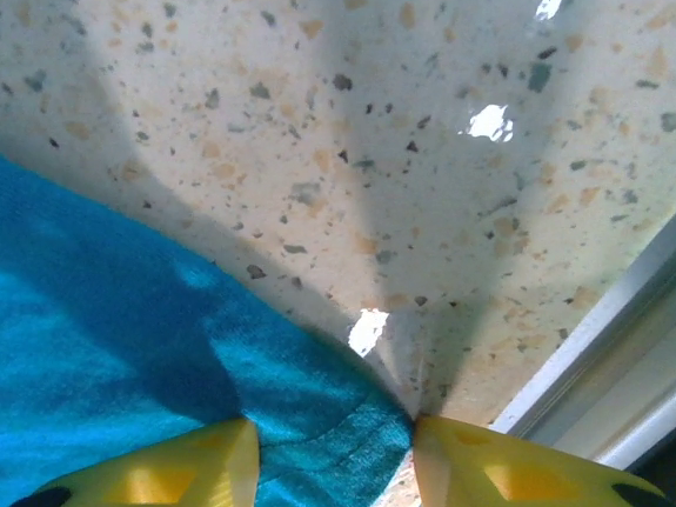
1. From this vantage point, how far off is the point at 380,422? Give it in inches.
3.4
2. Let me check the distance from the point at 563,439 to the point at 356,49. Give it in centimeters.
9.3
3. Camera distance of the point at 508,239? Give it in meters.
0.069
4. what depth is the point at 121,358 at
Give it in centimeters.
8.0
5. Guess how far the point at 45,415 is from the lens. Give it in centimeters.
8.7
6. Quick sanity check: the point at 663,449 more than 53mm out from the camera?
yes
